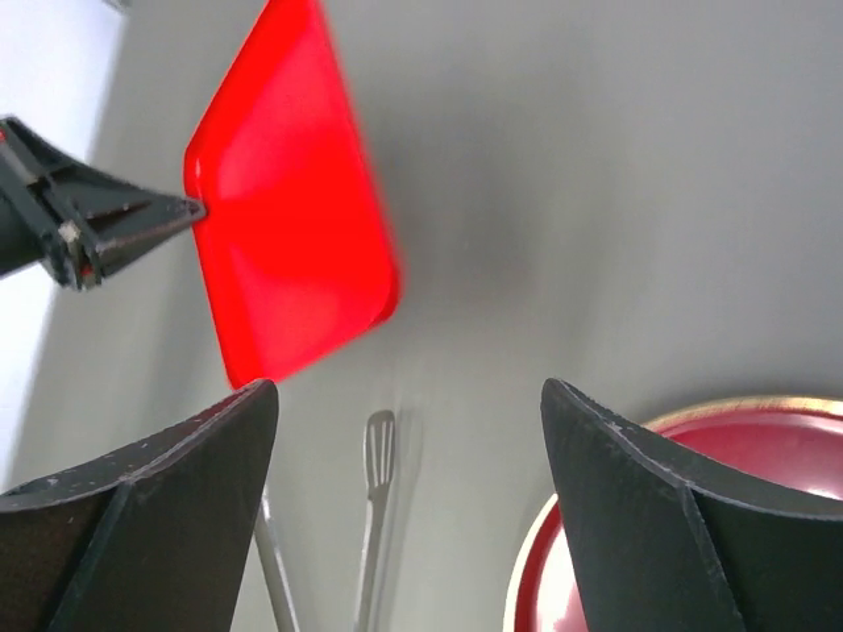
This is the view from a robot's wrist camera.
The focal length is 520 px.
For the quickest grab of the round plate near (780, 440), should the gripper parked at the right or left edge of the picture be used?
(A) left (B) right
Answer:
B
Would the part of the round plate near (780, 440) survive a crop that discards the left half of the image?
(A) yes (B) no
Answer:
A
